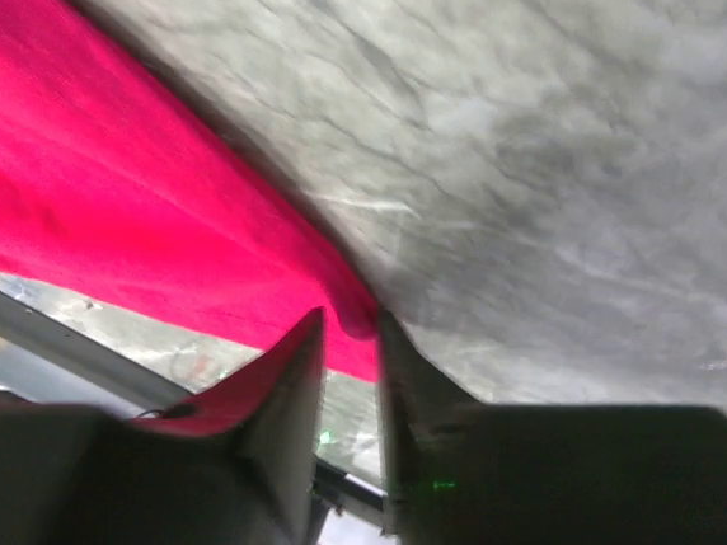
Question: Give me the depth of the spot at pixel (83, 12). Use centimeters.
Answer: approx. 10.1 centimeters

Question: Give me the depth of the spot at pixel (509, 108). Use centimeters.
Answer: approx. 8.4 centimeters

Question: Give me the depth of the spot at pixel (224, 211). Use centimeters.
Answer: approx. 12.2 centimeters

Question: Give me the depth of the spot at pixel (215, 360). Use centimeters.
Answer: approx. 25.8 centimeters

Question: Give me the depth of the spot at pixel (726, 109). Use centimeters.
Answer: approx. 7.1 centimeters

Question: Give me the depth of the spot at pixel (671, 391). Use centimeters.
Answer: approx. 13.4 centimeters

